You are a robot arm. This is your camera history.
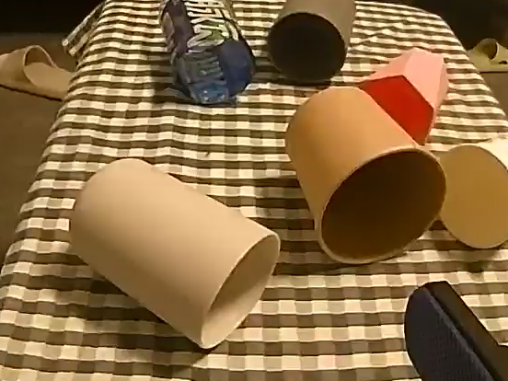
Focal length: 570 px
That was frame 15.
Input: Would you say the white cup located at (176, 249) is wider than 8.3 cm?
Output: Nope.
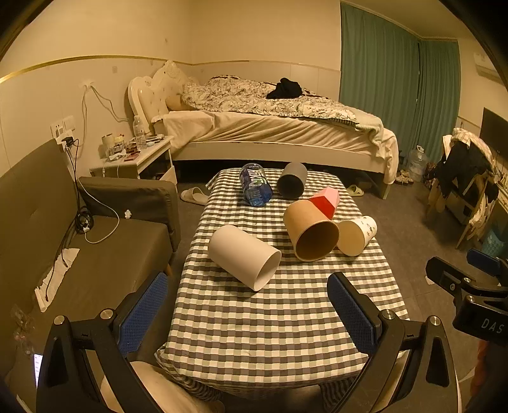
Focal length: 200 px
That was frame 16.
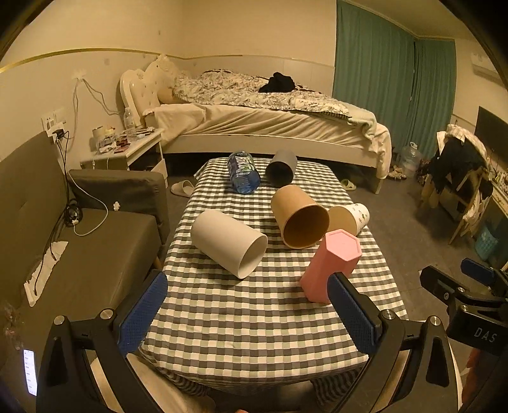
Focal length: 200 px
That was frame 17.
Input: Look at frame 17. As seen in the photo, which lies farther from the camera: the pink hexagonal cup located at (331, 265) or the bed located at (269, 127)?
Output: bed
